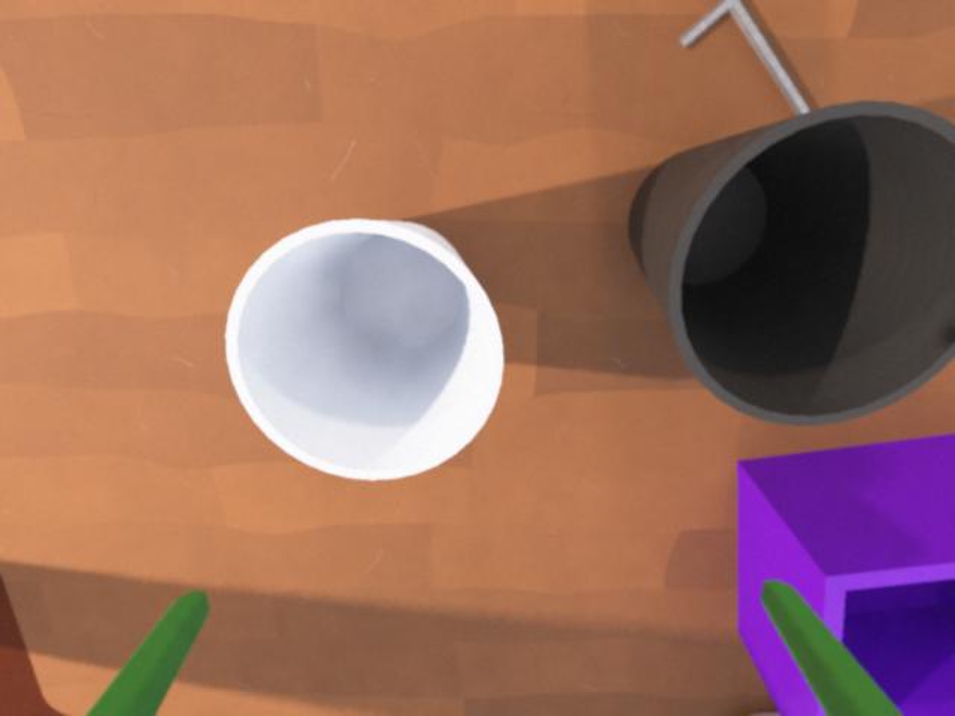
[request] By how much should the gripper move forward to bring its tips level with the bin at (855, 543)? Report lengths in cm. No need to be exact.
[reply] The bin is 12 centimeters ahead.
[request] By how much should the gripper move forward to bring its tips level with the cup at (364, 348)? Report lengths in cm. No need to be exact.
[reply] The cup at (364, 348) is 18 centimeters ahead.
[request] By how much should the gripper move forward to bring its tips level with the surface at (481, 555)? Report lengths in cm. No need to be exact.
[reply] The surface at (481, 555) is 19 centimeters ahead.
